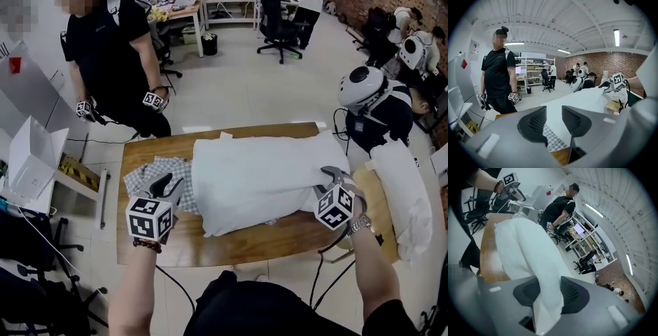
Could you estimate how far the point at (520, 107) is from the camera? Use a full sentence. Measured from the camera, the point at (520, 107) is 139 cm away.
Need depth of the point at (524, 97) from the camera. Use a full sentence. The camera is separated from the point at (524, 97) by 190 cm.
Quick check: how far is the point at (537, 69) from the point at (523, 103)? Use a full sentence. The direct distance between the point at (537, 69) and the point at (523, 103) works out to 238 cm.
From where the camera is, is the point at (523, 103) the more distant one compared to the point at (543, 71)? nope
